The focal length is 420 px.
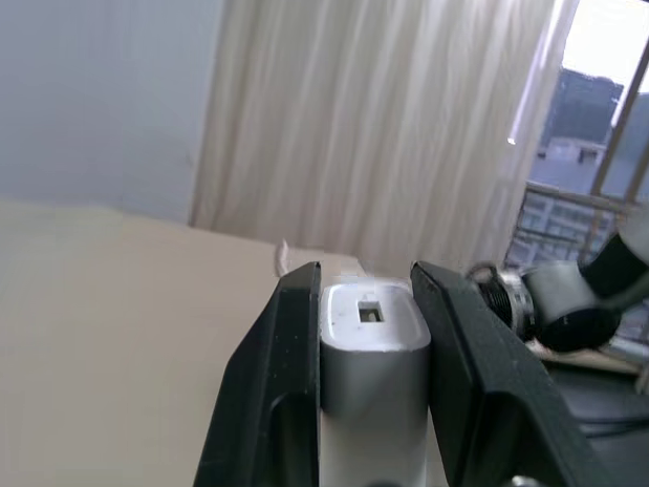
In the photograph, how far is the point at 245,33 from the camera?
1234mm

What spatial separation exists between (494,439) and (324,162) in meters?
1.302

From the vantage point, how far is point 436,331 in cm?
7.7

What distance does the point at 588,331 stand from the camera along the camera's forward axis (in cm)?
32.1

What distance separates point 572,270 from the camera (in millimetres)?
350

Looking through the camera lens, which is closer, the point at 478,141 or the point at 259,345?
the point at 259,345

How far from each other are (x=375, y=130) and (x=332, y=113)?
0.472 feet

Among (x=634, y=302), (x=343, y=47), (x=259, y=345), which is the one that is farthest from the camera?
(x=343, y=47)

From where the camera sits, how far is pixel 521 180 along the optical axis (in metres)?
1.454

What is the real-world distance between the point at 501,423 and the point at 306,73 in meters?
1.317

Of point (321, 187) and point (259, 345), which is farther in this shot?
point (321, 187)

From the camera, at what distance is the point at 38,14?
898 millimetres

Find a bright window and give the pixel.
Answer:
(608, 129)

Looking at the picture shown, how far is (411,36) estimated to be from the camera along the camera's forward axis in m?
1.217

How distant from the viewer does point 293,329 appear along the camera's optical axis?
7.0 cm

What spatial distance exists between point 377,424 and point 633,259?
12.48 inches

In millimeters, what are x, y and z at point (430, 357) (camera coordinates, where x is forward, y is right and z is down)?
(79, 20, 22)

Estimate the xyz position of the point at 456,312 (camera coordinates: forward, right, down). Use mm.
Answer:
(73, 23, 12)
